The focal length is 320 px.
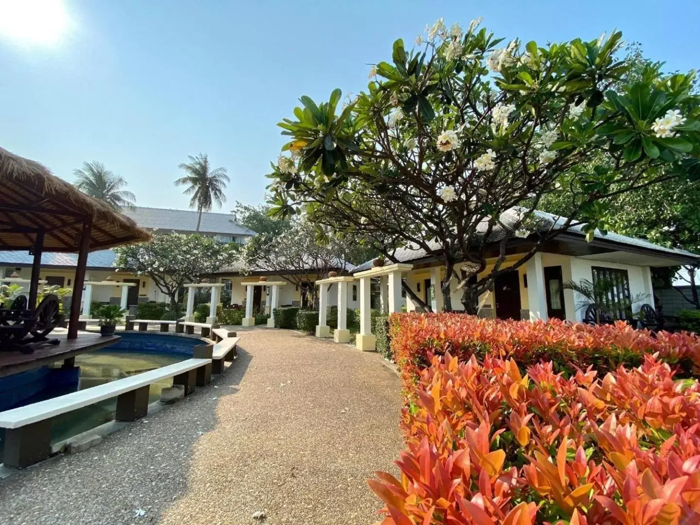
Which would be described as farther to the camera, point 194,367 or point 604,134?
point 194,367

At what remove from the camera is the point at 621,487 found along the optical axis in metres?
0.89

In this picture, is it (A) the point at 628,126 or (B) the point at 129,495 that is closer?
(B) the point at 129,495

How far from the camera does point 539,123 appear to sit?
15.0 ft

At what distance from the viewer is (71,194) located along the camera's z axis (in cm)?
555

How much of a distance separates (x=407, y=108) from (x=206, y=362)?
509 cm

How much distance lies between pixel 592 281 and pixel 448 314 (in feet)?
23.5

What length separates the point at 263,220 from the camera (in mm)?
24234

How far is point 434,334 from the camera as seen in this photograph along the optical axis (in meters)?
3.33

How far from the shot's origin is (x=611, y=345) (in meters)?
3.36

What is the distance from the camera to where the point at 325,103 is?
12.4 feet

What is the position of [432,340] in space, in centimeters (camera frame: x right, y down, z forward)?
(85, 80, 329)

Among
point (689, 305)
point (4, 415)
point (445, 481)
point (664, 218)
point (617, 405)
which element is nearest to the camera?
point (445, 481)

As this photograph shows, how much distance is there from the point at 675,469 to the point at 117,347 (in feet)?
47.2

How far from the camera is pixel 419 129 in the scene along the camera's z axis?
175 inches

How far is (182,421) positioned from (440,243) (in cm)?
615

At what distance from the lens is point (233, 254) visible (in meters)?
21.4

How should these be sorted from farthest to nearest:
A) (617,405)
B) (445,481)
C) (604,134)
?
(604,134), (617,405), (445,481)

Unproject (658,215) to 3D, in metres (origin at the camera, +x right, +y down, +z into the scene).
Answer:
(11.72, -1.78, 12.08)

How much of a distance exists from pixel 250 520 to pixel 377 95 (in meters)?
4.60

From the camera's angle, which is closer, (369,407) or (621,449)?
(621,449)

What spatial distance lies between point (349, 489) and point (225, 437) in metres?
1.64

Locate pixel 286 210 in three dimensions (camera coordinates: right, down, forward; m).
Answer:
(-1.29, -1.05, 6.48)
